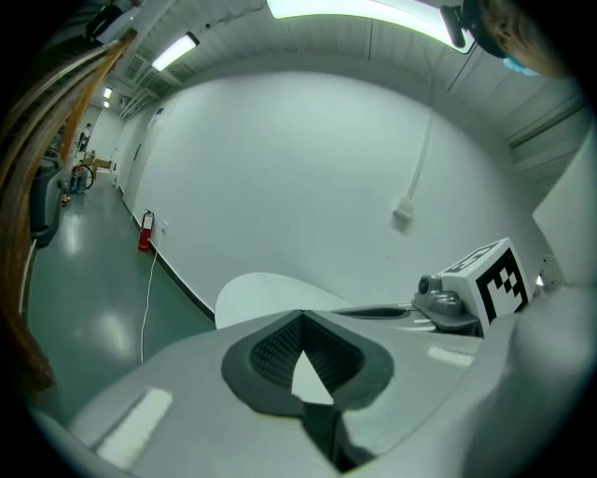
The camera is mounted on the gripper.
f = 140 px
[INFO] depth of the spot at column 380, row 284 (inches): 27
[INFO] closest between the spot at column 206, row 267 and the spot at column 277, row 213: spot at column 277, row 213
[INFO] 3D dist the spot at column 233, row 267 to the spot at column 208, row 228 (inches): 14
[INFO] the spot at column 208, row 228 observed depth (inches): 37
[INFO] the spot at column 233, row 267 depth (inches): 35
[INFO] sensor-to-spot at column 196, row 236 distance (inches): 38
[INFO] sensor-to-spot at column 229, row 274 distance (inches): 35
